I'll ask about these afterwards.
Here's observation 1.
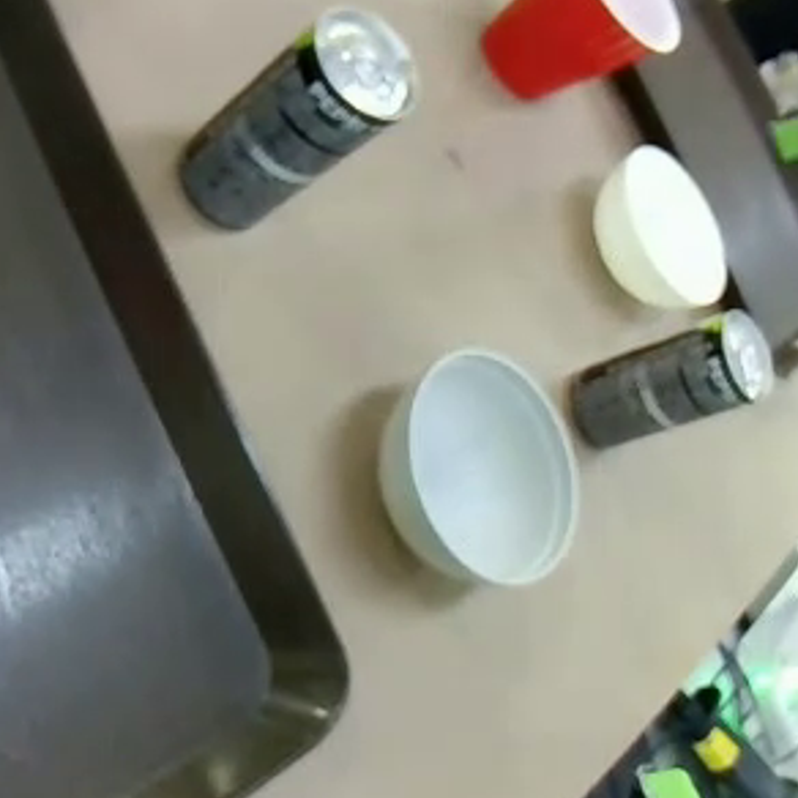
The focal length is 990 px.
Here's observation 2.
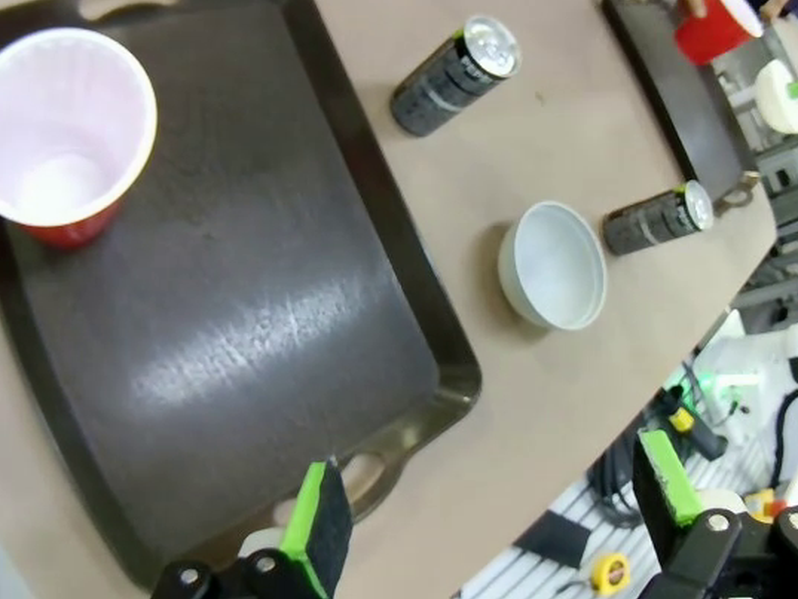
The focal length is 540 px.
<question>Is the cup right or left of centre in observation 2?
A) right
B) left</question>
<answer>B</answer>
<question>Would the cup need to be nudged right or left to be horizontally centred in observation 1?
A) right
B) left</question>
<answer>B</answer>
